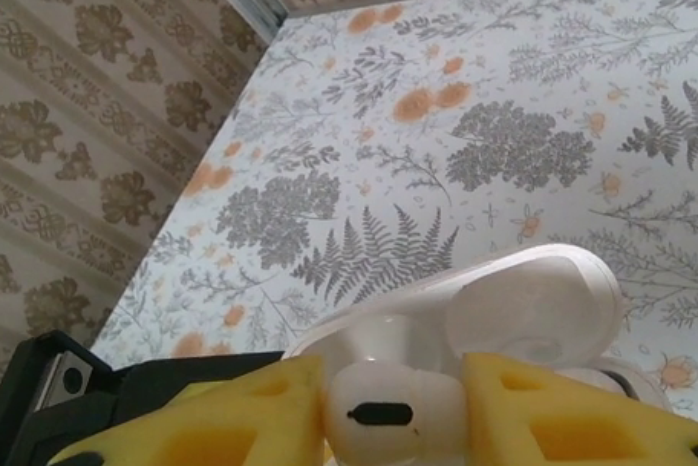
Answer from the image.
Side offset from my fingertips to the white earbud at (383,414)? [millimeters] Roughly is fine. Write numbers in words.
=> Two millimetres to the left.
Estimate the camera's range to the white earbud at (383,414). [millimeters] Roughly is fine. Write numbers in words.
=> Eighty-one millimetres.
